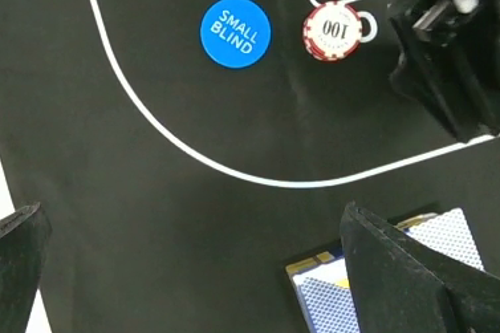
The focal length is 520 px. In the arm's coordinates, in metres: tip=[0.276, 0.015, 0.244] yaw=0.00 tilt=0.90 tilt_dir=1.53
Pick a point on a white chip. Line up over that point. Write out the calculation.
White chip: pixel (332, 28)
Going straight down, the gripper lands at: (190, 189)
Gap right in the image ≈ 0.101 m
Gap up in the image ≈ 0.114 m
Image right, in the arm's axes = (cos(yaw), sin(yaw)) = (cos(0.00), sin(0.00)) = (1.000, 0.000)
Image up, in the arm's axes = (-sin(yaw), cos(yaw)) = (0.000, 1.000)
Move = gap right × image right + gap up × image up = 0.101 × (1.000, 0.000) + 0.114 × (0.000, 1.000) = (0.101, 0.114) m
Goal = tip + move = (0.276, 0.015) + (0.101, 0.114) = (0.377, 0.129) m
Length of the move = √(0.101² + 0.114²) = 0.152 m
Lined up to begin with (within 0.02 m)? 0.152 ≥ 0.02, so no
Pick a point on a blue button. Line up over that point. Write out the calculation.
Blue button: pixel (234, 25)
Going straight down, the gripper lands at: (190, 189)
Gap right in the image ≈ 0.032 m
Gap up in the image ≈ 0.117 m
Image right, in the arm's axes = (cos(yaw), sin(yaw)) = (cos(0.00), sin(0.00)) = (1.000, 0.000)
Image up, in the arm's axes = (-sin(yaw), cos(yaw)) = (0.000, 1.000)
Move = gap right × image right + gap up × image up = 0.032 × (1.000, 0.000) + 0.117 × (0.000, 1.000) = (0.032, 0.117) m
Goal = tip + move = (0.276, 0.015) + (0.032, 0.117) = (0.308, 0.132) m
Length of the move = √(0.032² + 0.117²) = 0.121 m
Lined up to begin with (within 0.02 m)? 0.121 ≥ 0.02, so no
